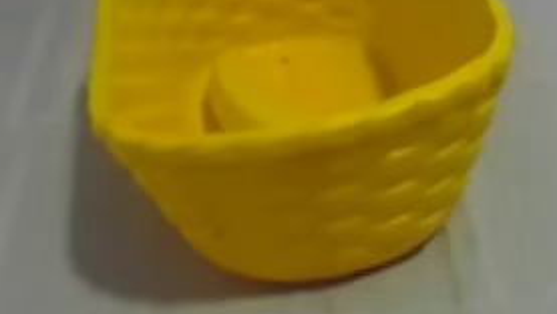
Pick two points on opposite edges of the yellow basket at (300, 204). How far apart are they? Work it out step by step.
True size ~ 18.7 cm
Opposite edges: (91, 82), (501, 82)
Apparent size = 501 - 91 = 410 px
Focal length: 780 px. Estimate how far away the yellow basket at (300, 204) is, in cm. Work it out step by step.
Distance from the camera = focal length * true size / apparent size = 780 * 18.7 / 410 = 35.6 cm
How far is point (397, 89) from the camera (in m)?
0.47
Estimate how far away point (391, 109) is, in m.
0.31
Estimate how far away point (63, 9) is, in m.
0.61
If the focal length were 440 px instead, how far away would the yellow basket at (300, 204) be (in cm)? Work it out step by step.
Distance from the camera = focal length * true size / apparent size = 440 * 18.7 / 410 = 20.1 cm
